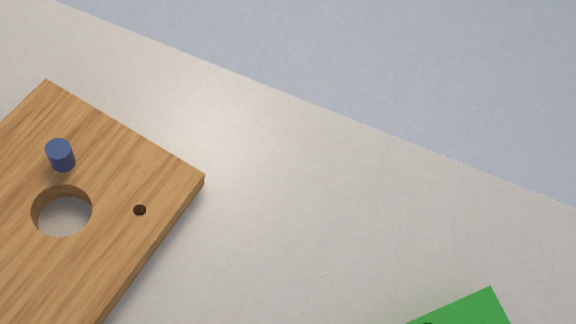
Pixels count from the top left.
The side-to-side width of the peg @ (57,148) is 1.9 cm.
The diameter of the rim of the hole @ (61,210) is 4.6 cm.
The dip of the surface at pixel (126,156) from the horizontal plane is 0°.
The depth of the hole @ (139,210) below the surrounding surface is 1.8 cm.
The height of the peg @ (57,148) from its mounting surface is 2.4 cm.
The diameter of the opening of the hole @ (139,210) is 1.1 cm.
